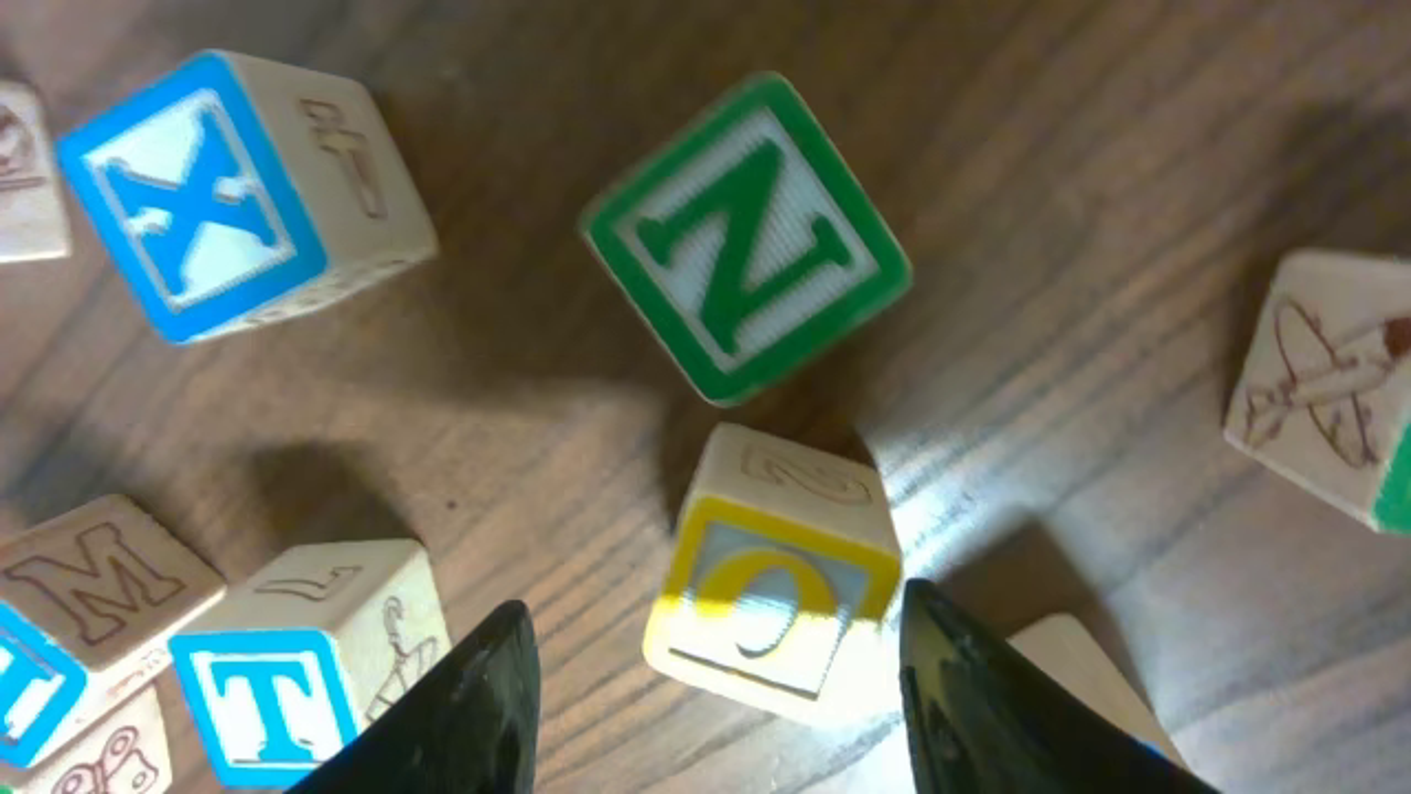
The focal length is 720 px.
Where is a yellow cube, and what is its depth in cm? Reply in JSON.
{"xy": [785, 563], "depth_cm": 9.6}
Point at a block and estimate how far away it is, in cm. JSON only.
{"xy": [741, 241], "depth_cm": 8.4}
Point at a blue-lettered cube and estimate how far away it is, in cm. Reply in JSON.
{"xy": [320, 640], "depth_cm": 11.0}
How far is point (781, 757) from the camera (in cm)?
14.0
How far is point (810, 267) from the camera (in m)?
0.084
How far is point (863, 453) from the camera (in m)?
0.122
